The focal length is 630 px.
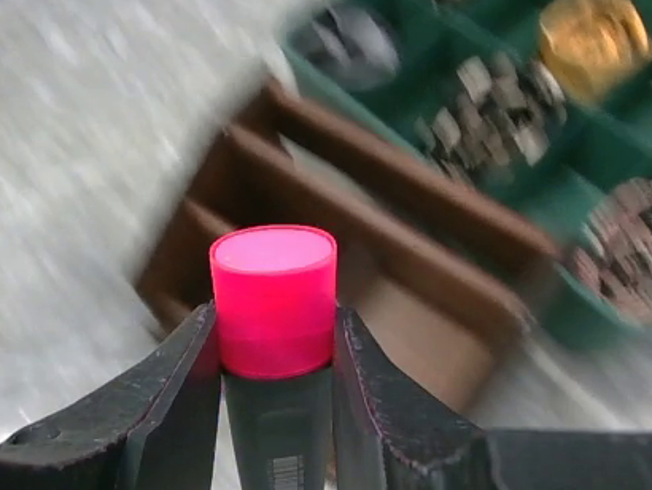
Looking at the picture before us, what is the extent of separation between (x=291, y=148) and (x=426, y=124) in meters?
0.103

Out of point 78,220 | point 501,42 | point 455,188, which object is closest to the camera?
point 455,188

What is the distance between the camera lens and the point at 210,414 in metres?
0.115

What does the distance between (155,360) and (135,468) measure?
0.043 meters

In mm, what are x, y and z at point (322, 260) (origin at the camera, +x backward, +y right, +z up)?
(-124, -1, -3)

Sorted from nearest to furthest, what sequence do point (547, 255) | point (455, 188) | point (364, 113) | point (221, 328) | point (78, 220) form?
point (221, 328) → point (547, 255) → point (455, 188) → point (364, 113) → point (78, 220)

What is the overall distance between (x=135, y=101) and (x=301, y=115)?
0.244 meters

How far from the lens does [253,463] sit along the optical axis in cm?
15.7

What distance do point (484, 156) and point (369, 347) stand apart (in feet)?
1.012

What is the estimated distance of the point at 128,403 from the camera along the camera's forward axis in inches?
3.45

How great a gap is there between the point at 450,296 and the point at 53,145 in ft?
1.184

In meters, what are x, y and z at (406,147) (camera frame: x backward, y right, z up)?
(-0.394, 0.050, 0.061)

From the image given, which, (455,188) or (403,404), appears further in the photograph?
(455,188)

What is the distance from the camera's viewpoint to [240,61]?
536 mm

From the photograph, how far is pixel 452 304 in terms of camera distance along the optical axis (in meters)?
0.306

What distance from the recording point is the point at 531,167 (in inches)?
16.13

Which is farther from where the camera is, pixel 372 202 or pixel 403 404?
pixel 372 202

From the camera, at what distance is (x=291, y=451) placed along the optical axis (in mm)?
154

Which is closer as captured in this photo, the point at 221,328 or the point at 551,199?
the point at 221,328

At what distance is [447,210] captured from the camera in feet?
1.018

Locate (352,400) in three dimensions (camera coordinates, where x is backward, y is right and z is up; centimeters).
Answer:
(-9.4, 0.4, -2.3)

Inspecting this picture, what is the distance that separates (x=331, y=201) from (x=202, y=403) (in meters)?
0.207

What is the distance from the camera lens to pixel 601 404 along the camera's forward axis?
38.6 centimetres
